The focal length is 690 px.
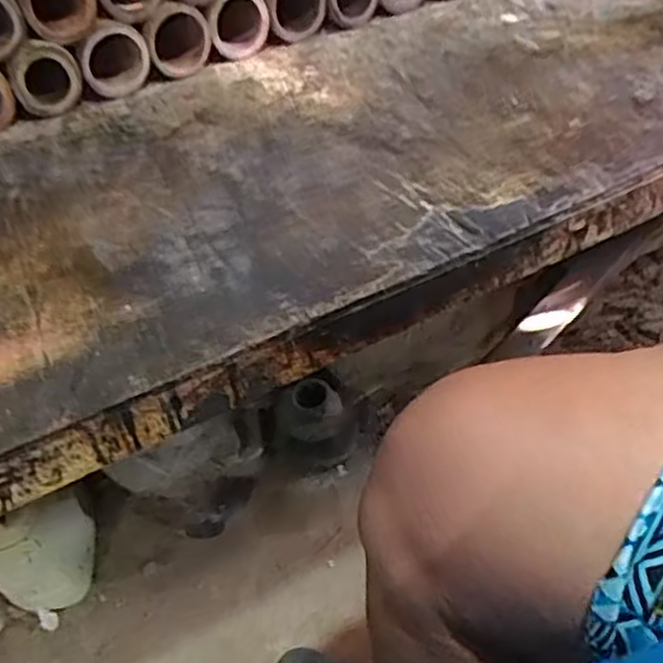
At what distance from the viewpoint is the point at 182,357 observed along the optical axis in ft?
1.259

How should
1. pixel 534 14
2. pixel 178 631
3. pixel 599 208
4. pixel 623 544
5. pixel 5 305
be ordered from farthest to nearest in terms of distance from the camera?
pixel 178 631
pixel 534 14
pixel 599 208
pixel 5 305
pixel 623 544

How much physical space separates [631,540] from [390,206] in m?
0.270

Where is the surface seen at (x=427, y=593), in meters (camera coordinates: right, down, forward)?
(0.051, 0.140, 0.353)

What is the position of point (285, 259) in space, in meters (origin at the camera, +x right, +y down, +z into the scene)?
(-0.029, -0.043, 0.441)

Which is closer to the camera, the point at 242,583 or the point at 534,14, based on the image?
the point at 534,14

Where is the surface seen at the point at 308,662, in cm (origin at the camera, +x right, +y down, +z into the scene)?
(-2.5, 35.8, 70.5)

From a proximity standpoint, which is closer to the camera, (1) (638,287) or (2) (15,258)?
(2) (15,258)

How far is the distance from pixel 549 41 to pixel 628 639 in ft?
1.723

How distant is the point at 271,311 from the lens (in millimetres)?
406

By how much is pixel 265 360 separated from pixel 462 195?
182 mm

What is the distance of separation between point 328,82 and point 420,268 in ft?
0.832

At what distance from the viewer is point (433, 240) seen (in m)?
0.450

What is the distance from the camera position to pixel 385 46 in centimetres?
66.1

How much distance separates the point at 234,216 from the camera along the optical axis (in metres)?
0.476

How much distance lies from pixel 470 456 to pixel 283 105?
36.7 cm

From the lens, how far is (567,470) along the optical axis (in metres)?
0.313

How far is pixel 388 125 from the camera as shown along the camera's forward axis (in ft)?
1.822

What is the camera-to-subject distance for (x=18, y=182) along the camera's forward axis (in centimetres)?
52.4

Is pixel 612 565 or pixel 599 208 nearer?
pixel 612 565

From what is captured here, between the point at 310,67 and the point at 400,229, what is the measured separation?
9.66 inches

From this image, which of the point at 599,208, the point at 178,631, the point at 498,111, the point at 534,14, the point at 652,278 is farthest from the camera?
the point at 652,278

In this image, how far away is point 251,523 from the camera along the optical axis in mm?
885
